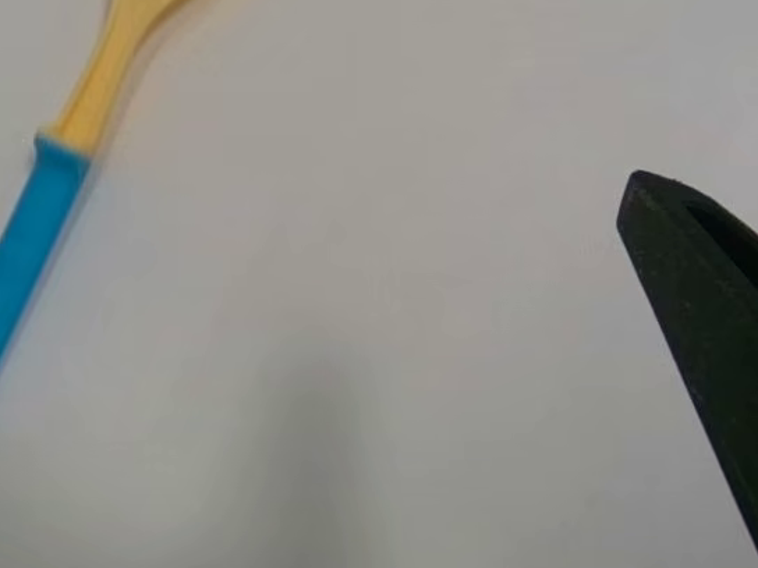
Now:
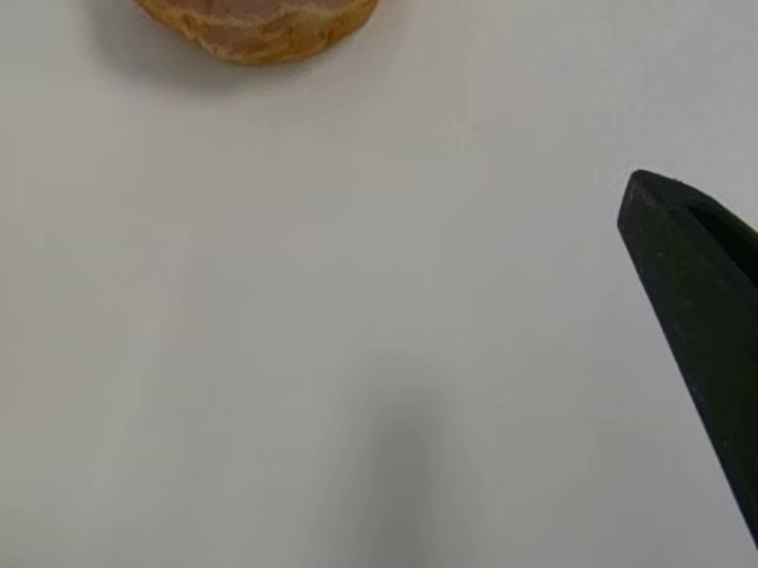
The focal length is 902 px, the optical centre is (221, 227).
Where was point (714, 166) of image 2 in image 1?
out of view
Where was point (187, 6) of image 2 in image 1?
out of view
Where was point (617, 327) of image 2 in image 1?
out of view
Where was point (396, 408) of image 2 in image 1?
out of view
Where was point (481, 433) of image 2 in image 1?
out of view
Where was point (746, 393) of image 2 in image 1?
on the gripper
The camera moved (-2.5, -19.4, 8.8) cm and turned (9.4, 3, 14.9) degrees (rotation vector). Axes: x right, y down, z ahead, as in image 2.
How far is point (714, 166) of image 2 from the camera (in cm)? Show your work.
Match in image 1: out of view, so can't triangulate
Depth by eye ≈ 20.0 cm
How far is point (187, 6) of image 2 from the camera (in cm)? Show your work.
Match in image 1: out of view, so can't triangulate
Depth by eye ≈ 20.1 cm
